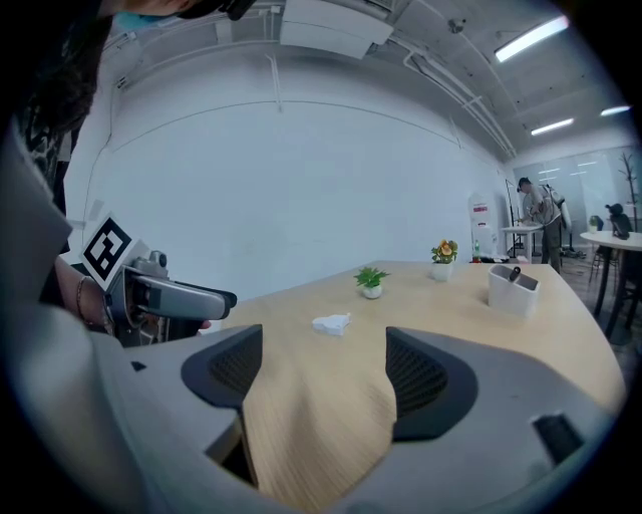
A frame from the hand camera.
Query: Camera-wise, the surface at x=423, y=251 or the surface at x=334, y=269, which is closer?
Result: surface at x=334, y=269
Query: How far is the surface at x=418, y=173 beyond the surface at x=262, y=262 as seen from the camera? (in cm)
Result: 36.8
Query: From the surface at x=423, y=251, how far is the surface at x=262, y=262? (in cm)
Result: 144.8
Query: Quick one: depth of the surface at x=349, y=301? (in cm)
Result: 48.9
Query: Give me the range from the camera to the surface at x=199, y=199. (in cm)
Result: 82.4
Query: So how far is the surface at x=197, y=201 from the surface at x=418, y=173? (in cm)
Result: 198.8
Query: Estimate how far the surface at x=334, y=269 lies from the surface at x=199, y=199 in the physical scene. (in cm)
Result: 106.7
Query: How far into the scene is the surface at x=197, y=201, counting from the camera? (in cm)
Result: 82.1
